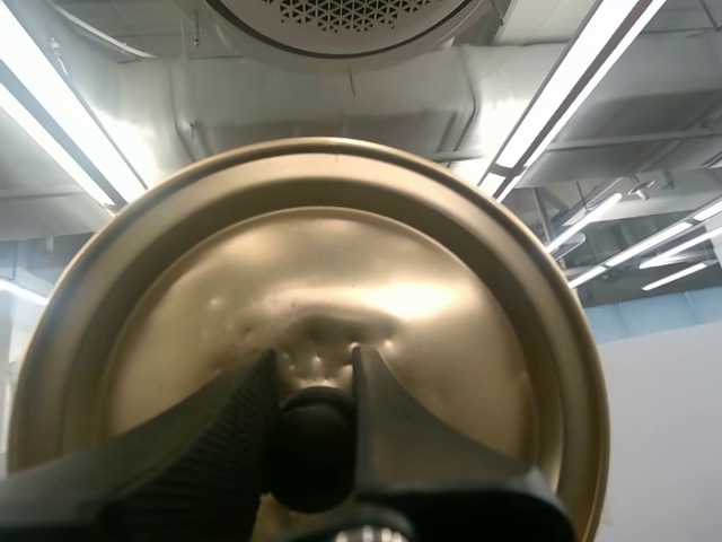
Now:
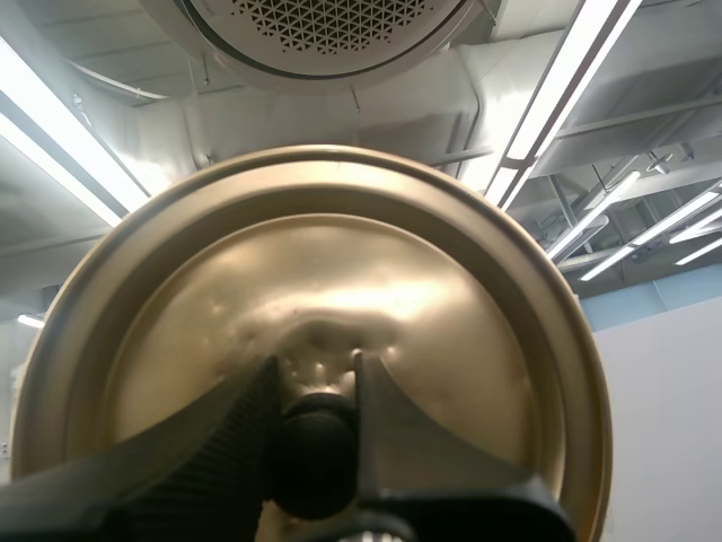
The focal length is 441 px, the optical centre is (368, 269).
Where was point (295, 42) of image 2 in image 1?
[295, 13]
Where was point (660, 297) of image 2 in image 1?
[624, 319]
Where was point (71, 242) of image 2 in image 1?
[33, 196]
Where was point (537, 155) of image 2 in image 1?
[526, 165]
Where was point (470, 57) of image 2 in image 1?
[471, 57]
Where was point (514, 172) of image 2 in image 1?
[502, 179]
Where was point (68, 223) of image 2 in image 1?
[33, 176]
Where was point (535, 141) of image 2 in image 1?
[525, 151]
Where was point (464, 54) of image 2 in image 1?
[465, 54]
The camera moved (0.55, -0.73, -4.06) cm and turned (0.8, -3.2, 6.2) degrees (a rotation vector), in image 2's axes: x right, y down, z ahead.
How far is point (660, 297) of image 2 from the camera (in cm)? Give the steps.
Match in image 1: (624, 319)
Lens distortion: small
With the camera's turn undone = (624, 319) rotated by (-0.8, 3.2, -6.2) degrees = (663, 297)
Disparity in x = 663 − 660 = 3 px, too small to triangulate
Depth ≈ 536.3 cm
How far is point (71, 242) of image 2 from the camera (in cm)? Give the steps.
Match in image 1: (33, 196)
Lens distortion: small
With the camera's turn undone = (33, 196) rotated by (-0.8, 3.2, -6.2) degrees = (66, 239)
Disparity in x = 66 − 71 = -5 px, too small to triangulate
Depth ≈ 223.1 cm
